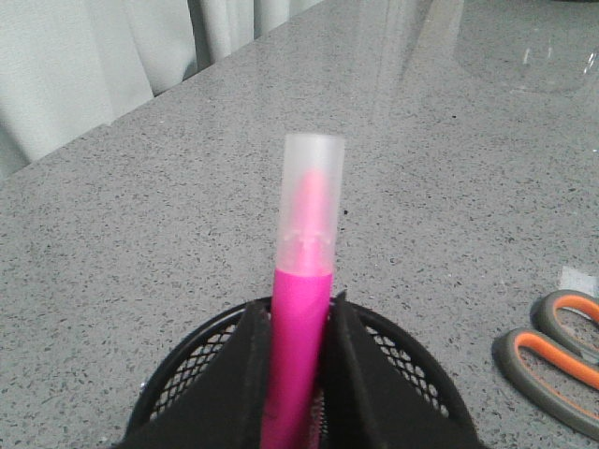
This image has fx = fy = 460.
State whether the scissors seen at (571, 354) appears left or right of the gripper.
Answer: right
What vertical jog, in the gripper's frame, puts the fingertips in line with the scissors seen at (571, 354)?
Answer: down by 81 mm
